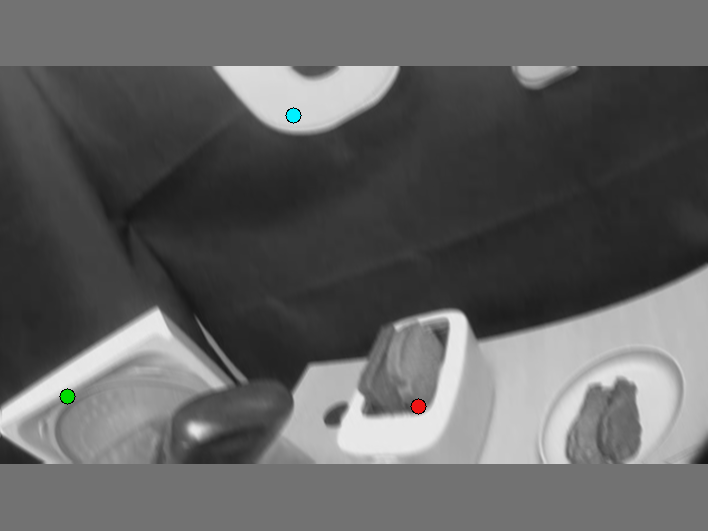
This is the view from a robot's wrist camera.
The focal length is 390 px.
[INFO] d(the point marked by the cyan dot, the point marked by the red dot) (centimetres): 47.2
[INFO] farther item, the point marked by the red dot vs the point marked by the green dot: point marked by the red dot
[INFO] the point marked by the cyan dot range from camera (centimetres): 53.4
